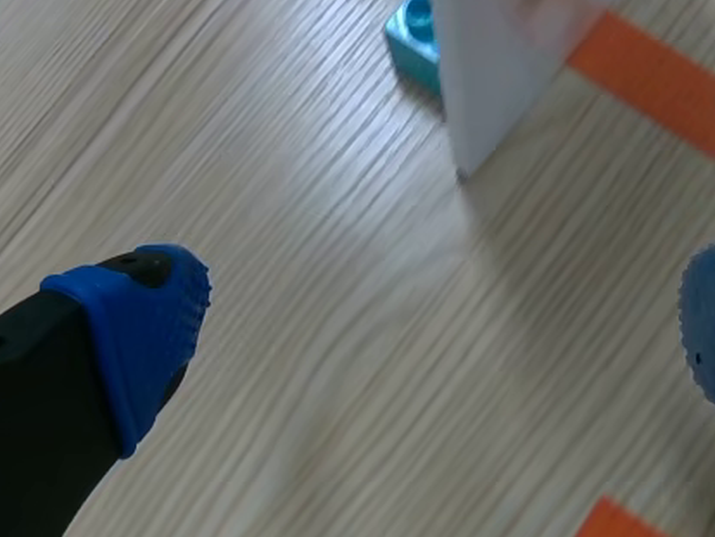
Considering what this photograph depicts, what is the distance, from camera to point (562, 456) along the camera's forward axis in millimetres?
161

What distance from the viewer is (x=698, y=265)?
4.19 inches

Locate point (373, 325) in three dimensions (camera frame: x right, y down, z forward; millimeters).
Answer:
(4, 15, 176)

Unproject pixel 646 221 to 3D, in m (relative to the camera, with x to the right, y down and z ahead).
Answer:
(0.073, -0.012, 0.168)

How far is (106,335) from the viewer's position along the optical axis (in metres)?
0.093

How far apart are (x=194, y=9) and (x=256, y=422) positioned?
12.4 cm

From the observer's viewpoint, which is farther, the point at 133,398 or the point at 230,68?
the point at 230,68

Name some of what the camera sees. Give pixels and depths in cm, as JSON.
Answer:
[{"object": "small teal block", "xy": [418, 37], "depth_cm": 17.3}]

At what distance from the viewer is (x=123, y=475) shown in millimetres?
180

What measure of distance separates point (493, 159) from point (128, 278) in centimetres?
11.0

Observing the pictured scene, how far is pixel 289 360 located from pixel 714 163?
0.120m

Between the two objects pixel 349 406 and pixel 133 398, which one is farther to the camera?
pixel 349 406

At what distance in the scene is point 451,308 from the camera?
17.3cm

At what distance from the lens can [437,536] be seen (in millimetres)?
163

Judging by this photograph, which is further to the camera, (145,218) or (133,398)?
(145,218)

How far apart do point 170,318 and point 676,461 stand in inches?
4.72

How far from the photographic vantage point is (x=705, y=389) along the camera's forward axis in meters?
0.106

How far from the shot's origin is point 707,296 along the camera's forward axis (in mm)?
104
